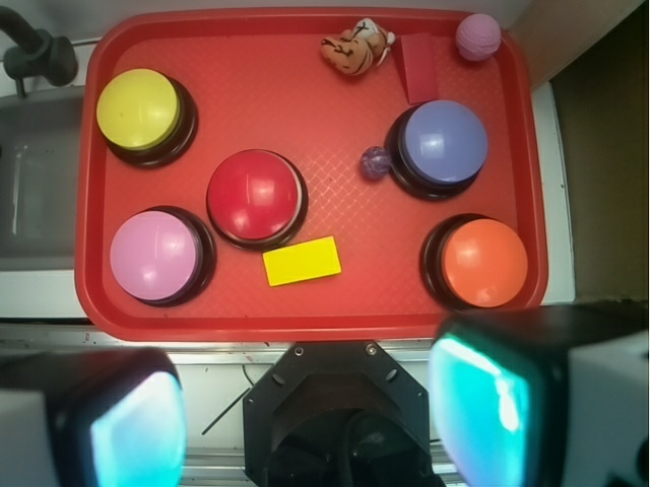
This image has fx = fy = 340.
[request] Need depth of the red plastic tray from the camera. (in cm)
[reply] 29.2
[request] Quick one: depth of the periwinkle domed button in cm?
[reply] 26.8
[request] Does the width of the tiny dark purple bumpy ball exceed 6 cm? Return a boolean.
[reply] false
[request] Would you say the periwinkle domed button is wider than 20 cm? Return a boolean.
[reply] false
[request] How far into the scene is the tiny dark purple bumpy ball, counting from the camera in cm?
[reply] 27.6
